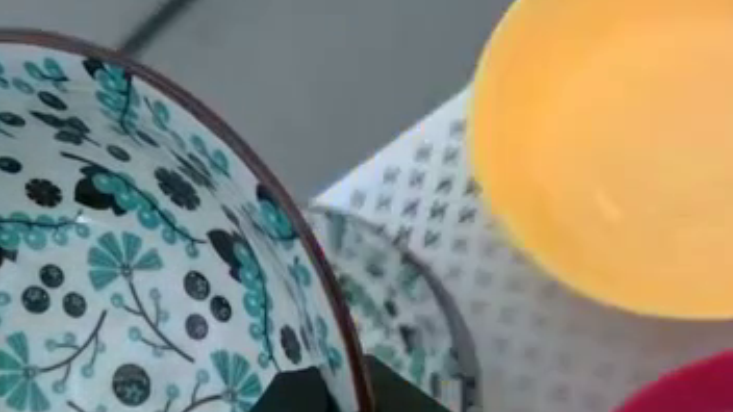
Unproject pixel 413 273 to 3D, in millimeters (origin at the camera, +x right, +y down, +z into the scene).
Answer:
(13, 20, 198)

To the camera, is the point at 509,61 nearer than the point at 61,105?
No

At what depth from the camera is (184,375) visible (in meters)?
0.131

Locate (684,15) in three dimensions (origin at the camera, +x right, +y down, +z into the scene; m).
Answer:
(0.095, -0.057, 0.227)

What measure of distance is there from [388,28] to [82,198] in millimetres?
1350

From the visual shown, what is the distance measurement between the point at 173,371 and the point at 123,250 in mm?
27

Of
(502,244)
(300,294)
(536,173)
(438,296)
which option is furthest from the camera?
(502,244)

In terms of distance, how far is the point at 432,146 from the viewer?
0.276 meters

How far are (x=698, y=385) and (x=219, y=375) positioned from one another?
0.434 feet

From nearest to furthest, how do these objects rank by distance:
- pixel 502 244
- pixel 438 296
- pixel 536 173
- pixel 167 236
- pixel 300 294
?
1. pixel 300 294
2. pixel 167 236
3. pixel 438 296
4. pixel 536 173
5. pixel 502 244

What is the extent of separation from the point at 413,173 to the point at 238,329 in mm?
162

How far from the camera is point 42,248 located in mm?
136

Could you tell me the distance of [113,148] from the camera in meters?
0.118

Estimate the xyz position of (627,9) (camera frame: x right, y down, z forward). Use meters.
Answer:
(0.080, -0.060, 0.229)

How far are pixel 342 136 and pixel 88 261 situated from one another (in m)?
1.268

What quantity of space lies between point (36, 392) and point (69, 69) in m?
0.076

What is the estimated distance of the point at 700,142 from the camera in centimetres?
22.8

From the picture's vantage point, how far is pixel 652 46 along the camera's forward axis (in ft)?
0.760

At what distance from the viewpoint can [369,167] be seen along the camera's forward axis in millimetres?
283

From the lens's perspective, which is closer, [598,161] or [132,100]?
[132,100]

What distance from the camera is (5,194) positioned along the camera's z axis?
13.0 cm

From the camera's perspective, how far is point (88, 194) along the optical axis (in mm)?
130
